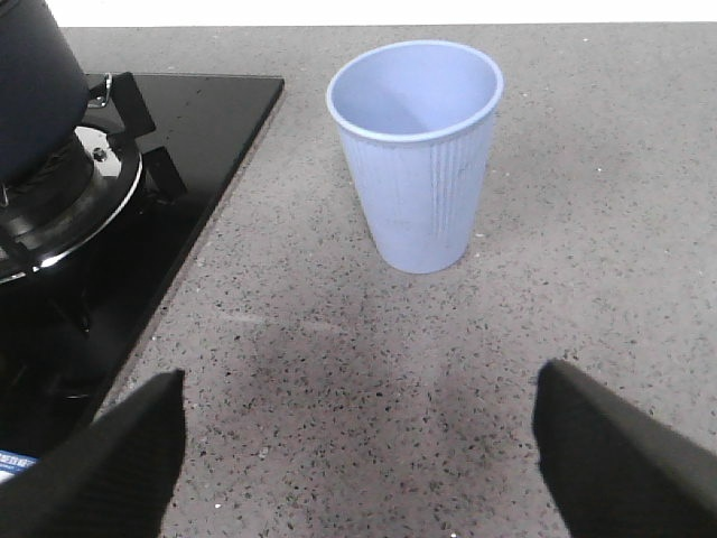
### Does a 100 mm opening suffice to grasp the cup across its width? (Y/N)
Y

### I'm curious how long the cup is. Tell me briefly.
The estimated length of the cup is 116 mm.

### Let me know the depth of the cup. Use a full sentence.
The camera's distance to the cup comes out to 303 mm.

